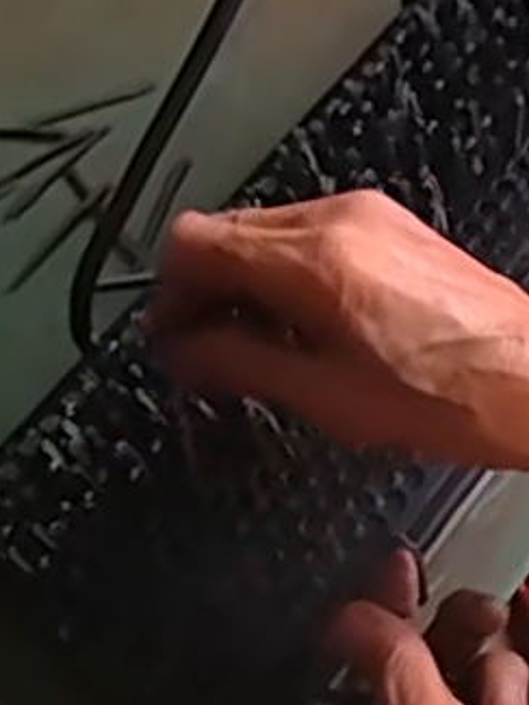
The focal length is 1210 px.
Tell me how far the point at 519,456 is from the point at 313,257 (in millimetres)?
80

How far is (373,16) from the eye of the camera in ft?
2.159

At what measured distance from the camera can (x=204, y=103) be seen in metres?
0.606

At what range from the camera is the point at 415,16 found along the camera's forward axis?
515 mm

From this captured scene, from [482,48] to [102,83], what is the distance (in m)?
0.214

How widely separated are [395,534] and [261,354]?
0.341ft

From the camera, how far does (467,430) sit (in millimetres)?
330

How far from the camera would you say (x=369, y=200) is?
0.339m

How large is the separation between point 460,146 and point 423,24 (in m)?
0.071

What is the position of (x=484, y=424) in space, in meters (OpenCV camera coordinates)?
(0.060, 0.020, 0.329)

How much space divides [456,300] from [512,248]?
15.1cm

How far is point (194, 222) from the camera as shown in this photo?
346 mm

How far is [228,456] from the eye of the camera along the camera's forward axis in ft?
1.417

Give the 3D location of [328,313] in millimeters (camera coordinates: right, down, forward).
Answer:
(17, -10, 327)

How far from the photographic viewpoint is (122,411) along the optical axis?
17.29 inches

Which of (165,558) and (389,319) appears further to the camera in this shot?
(165,558)

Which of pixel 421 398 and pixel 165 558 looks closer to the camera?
pixel 421 398

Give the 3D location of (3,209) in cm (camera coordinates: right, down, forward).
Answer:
(-12.3, -6.7, 59.7)

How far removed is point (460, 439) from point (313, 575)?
11.1cm

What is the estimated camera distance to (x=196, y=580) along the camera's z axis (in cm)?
42.2
